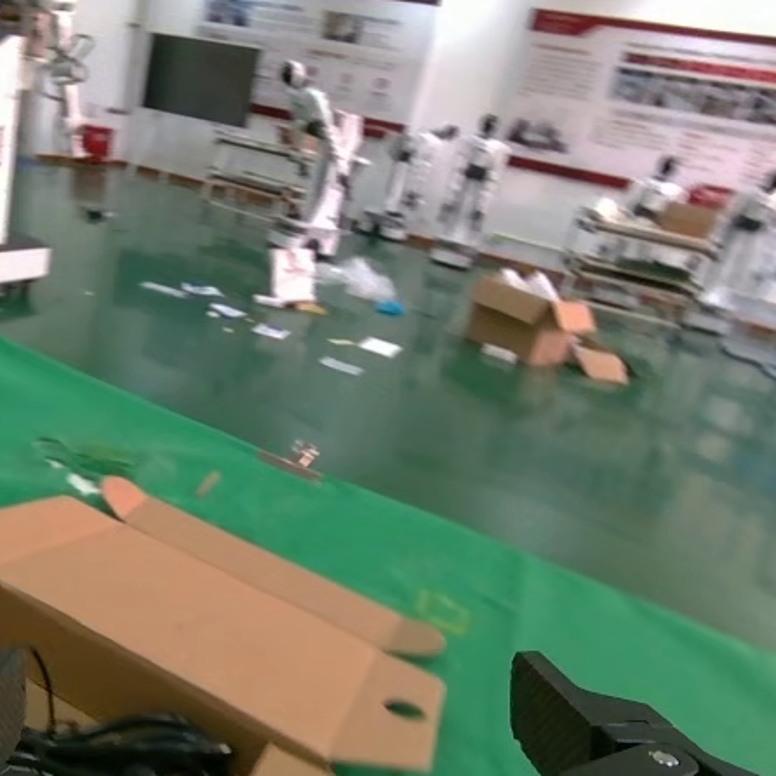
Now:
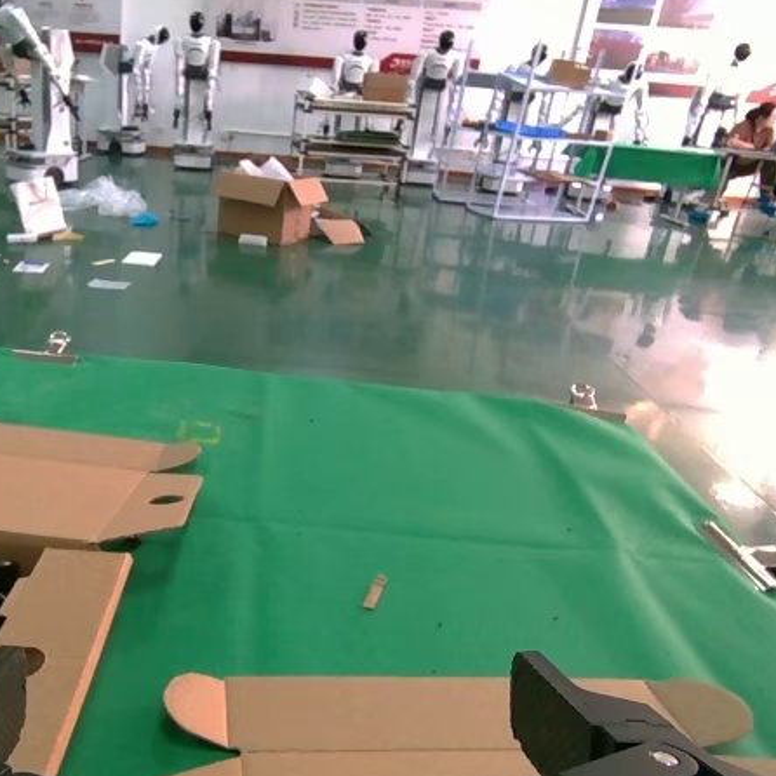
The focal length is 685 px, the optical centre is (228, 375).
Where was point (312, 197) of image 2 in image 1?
[576, 323]
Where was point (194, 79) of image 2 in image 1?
[472, 178]
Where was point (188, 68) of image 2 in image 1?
[470, 167]
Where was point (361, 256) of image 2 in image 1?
[616, 395]
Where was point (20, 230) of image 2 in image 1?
[268, 293]
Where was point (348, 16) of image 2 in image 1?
[659, 139]
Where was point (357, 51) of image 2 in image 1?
[661, 176]
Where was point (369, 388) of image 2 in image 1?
[653, 612]
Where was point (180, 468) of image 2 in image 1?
[417, 659]
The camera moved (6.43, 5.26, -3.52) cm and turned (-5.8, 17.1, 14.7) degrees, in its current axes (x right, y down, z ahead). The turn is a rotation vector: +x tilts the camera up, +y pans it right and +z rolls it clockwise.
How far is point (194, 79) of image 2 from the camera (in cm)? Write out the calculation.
Same point in image 1: (472, 178)
Lens distortion: small
With the camera's turn undone = (472, 178) rotated by (5.8, -17.1, -14.7) degrees = (200, 82)
Disparity in x = 200 - 194 = 6 px, too small to triangulate
Estimated depth ~ 560.8 cm
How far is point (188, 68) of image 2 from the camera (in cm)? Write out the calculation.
Same point in image 1: (470, 167)
Lens distortion: small
With the camera's turn undone = (470, 167) rotated by (5.8, -17.1, -14.7) degrees = (195, 72)
Disparity in x = 195 - 188 = 7 px, too small to triangulate
Estimated depth ~ 555.9 cm
